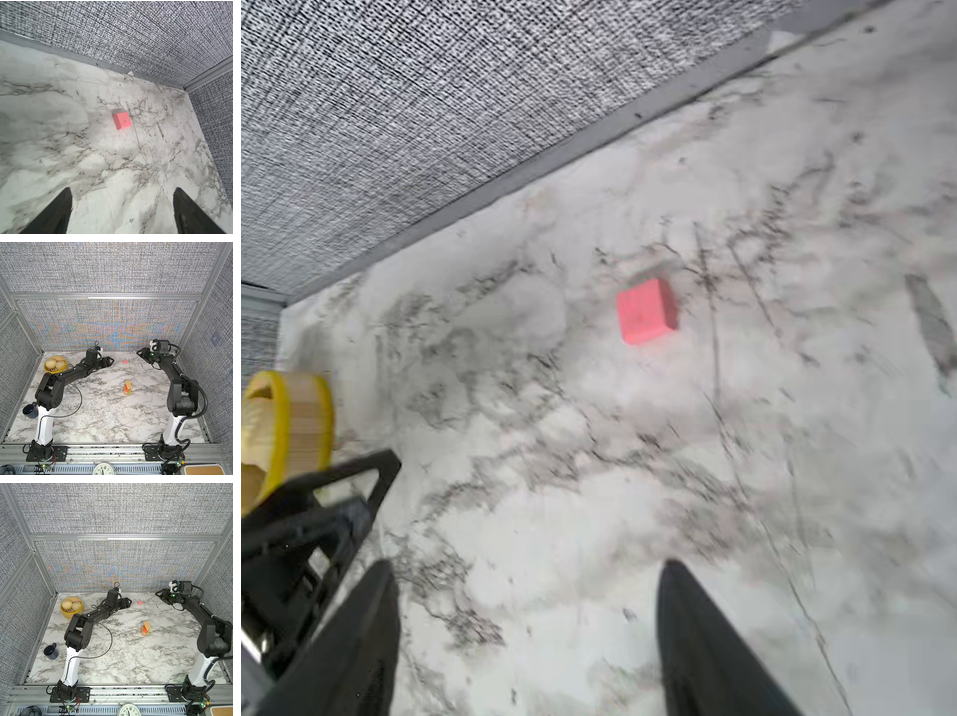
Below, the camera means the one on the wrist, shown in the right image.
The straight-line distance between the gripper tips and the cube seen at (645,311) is 21.4 centimetres.
